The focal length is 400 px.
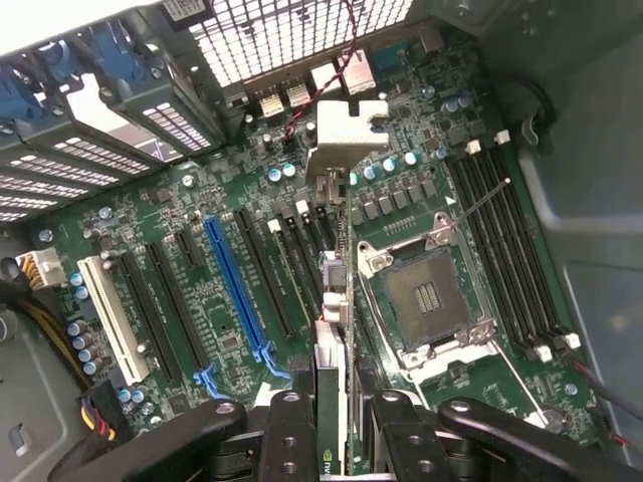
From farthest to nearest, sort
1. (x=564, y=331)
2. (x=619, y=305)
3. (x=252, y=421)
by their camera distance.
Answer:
(x=564, y=331)
(x=619, y=305)
(x=252, y=421)

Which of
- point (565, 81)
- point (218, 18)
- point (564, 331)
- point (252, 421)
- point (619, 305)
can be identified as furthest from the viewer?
point (564, 331)

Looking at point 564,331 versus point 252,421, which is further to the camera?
point 564,331

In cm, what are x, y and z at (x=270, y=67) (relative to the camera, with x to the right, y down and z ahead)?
(-2.8, -10.1, 22.3)

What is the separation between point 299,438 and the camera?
0.276 ft

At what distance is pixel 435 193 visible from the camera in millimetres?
261

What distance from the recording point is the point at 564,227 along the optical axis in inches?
9.93

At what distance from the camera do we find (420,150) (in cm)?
26.6

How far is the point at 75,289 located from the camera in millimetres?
261

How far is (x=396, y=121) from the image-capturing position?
26.5 cm

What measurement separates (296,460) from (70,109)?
15.3 cm

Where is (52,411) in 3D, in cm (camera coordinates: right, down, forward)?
(-16.0, 9.9, 23.4)

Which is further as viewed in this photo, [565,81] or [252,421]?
[565,81]

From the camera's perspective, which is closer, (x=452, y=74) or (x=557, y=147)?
(x=557, y=147)

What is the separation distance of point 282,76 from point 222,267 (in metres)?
0.124

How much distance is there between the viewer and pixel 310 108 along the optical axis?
25.7 cm

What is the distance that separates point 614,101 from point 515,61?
0.069 metres

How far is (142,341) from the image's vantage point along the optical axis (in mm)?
263

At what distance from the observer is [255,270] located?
10.05 inches

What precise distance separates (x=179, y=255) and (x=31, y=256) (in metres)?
0.085

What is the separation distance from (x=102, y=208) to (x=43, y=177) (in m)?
0.065

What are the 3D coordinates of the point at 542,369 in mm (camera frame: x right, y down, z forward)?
(156, 86, 275)

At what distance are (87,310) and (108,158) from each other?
0.370ft
